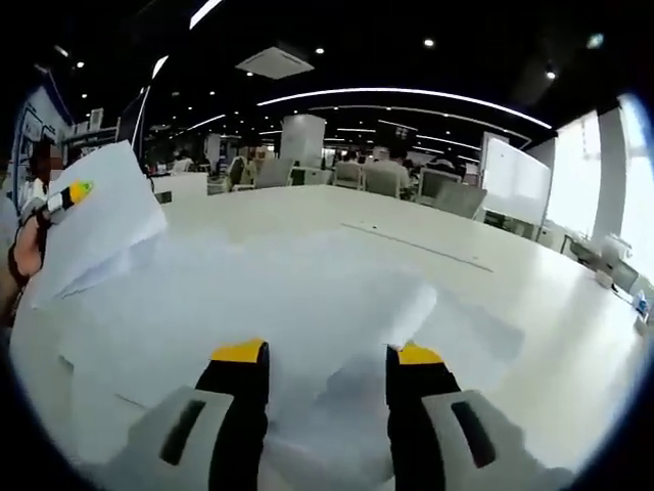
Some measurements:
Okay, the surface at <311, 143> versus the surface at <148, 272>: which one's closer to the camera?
surface at <148, 272>
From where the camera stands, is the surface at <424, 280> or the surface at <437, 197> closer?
surface at <424, 280>
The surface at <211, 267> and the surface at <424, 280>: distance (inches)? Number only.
9.5
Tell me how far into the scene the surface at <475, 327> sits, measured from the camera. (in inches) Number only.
6.0
